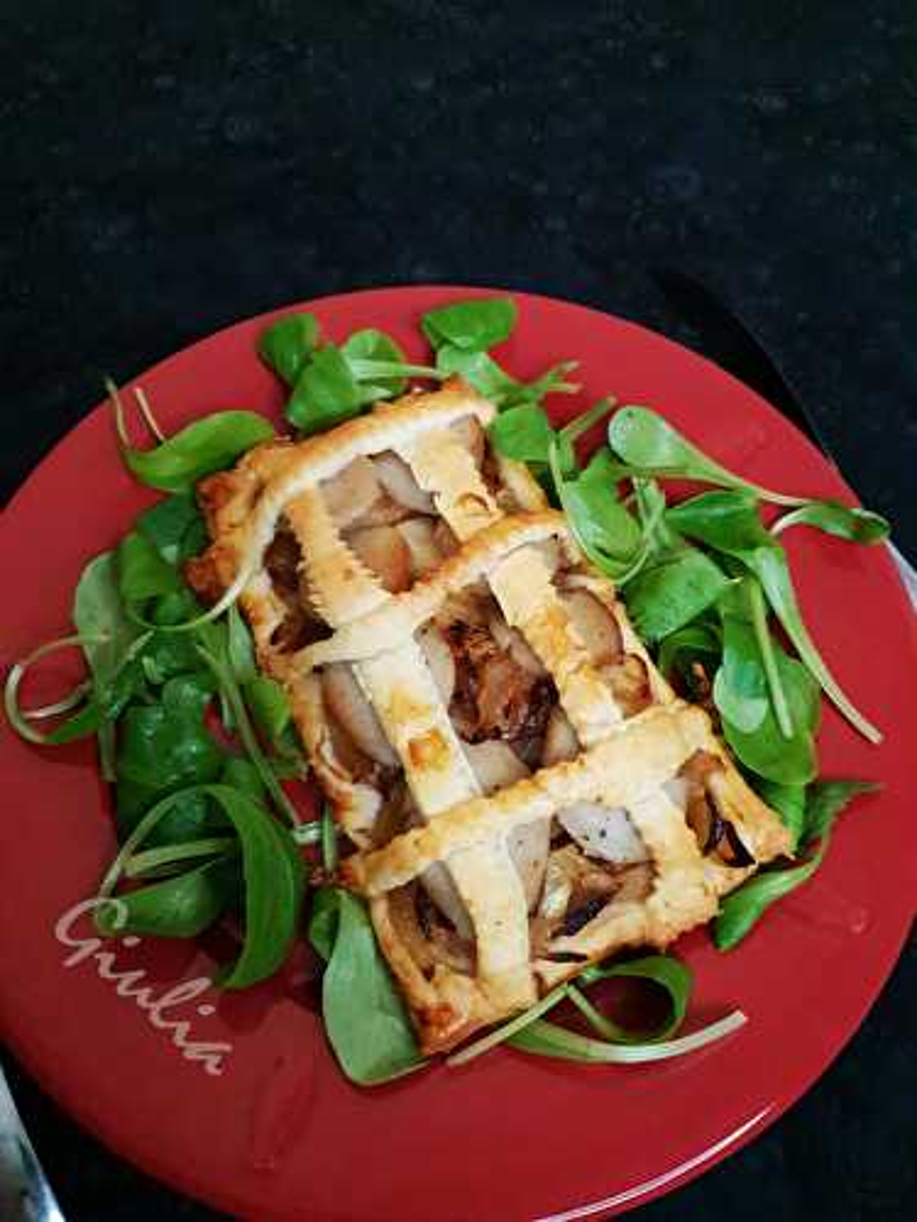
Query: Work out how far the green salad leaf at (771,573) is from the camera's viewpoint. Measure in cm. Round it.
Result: 59
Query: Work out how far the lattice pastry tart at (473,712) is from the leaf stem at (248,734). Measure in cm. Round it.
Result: 6
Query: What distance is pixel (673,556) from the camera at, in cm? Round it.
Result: 60
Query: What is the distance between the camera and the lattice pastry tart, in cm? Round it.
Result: 56
